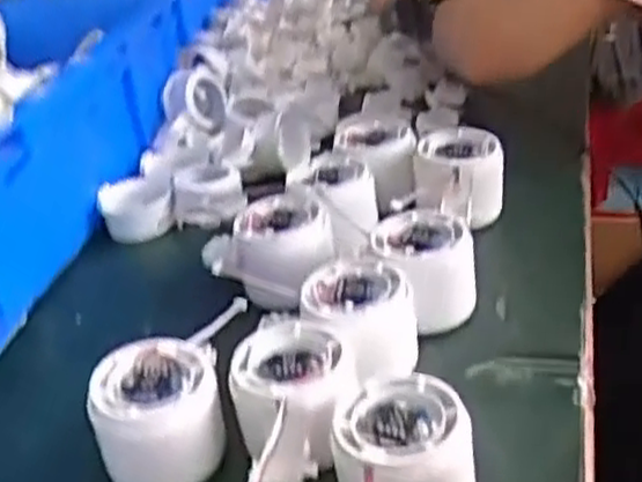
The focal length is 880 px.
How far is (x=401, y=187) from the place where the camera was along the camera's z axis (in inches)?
21.91

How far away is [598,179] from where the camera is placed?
6.366ft

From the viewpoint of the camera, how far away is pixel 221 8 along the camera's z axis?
36.52 inches

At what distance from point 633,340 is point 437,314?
1.557ft

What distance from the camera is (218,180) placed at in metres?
0.63

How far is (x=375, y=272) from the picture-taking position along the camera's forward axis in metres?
0.46

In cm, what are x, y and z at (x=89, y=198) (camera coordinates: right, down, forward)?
(-16.1, -3.0, 61.6)

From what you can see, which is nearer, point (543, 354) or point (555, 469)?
point (555, 469)

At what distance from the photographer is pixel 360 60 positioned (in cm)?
80.9

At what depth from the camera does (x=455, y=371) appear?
455 millimetres

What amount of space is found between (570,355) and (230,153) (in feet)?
1.03

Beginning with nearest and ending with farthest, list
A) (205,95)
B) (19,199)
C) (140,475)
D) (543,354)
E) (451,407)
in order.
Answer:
(451,407), (140,475), (543,354), (19,199), (205,95)

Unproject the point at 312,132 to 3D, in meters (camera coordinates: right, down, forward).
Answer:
(-0.006, -0.082, 0.664)

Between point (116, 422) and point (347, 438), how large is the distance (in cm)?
10.5

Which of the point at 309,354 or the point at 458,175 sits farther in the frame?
the point at 458,175

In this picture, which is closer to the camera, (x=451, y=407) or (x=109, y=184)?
(x=451, y=407)

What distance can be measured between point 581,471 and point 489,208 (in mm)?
231

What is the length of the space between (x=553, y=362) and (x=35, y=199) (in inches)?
13.00

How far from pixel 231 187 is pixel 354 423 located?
11.87 inches

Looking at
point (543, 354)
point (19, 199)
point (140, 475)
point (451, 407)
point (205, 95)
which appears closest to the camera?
point (451, 407)

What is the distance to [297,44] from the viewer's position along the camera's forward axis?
85.5cm

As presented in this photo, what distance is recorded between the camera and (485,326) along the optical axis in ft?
1.62

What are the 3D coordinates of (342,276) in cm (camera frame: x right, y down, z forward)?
(1.2, 1.9, 46.7)
